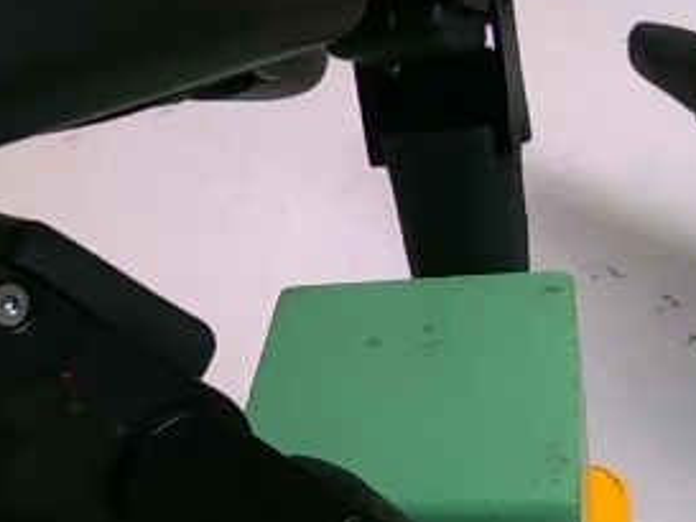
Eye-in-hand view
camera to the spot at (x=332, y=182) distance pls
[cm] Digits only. 39.3
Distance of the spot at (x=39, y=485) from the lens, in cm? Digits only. 8.7
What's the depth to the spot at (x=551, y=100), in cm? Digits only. 40.9
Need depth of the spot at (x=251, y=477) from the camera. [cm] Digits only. 9.6
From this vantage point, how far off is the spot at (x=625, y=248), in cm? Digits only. 34.3
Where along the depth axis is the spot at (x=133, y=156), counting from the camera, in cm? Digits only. 43.1
